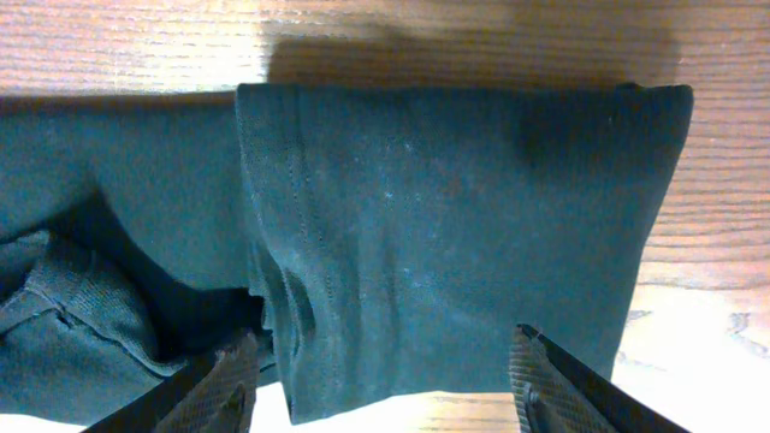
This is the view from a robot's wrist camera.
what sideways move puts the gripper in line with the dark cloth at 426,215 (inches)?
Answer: 0.7 in right
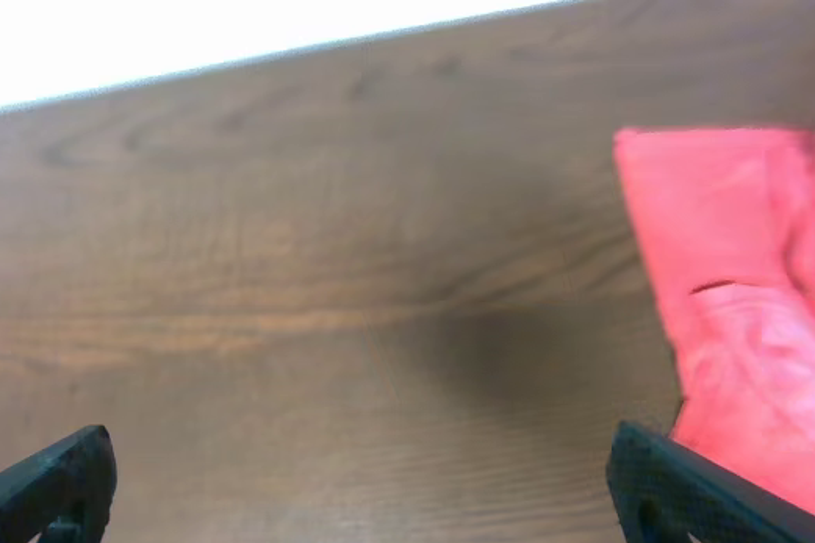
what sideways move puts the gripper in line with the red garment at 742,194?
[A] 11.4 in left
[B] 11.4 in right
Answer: [B] 11.4 in right
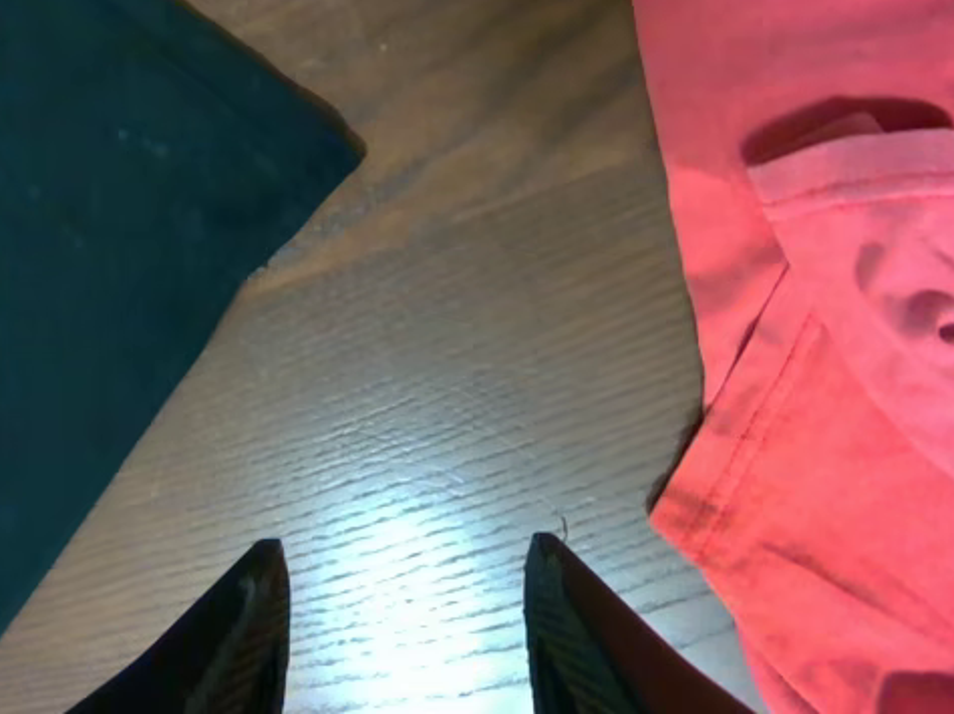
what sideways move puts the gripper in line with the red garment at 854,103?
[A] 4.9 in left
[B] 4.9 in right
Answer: [B] 4.9 in right
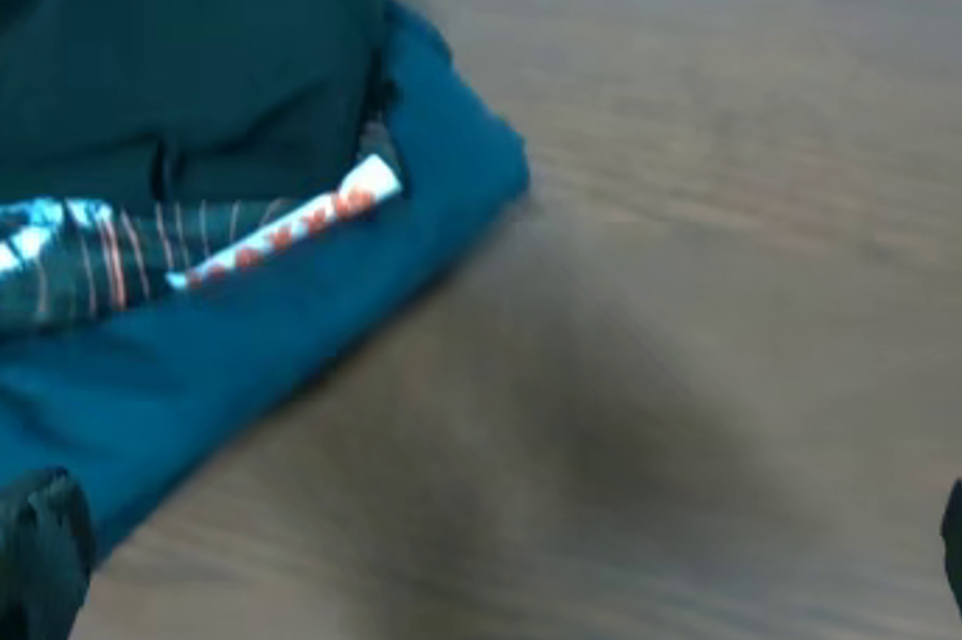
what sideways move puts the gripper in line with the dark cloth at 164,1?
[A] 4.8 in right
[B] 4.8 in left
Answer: [B] 4.8 in left
